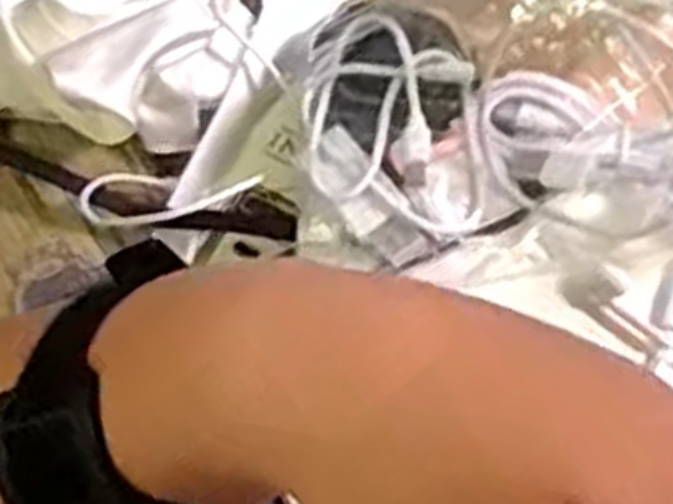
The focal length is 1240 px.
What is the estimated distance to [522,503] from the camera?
24.1cm

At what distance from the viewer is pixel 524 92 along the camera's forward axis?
468 millimetres

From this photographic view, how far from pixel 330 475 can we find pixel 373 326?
0.109ft

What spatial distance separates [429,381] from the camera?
10.35 inches

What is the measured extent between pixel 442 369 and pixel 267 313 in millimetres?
44

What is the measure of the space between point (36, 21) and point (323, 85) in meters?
0.124

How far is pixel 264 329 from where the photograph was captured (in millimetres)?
280

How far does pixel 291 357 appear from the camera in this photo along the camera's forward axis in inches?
10.87

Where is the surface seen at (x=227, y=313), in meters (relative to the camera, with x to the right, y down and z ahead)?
(-0.025, 0.014, 0.285)

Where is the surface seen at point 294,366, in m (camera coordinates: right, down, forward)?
(-0.009, 0.025, 0.275)

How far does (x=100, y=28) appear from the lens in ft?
1.590

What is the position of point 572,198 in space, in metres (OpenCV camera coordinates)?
(0.086, -0.020, 0.454)

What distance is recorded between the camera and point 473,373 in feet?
0.854

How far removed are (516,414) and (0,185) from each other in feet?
1.040

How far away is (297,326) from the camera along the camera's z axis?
0.913 feet

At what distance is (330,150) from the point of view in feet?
1.495

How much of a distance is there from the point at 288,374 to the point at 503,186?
190 millimetres
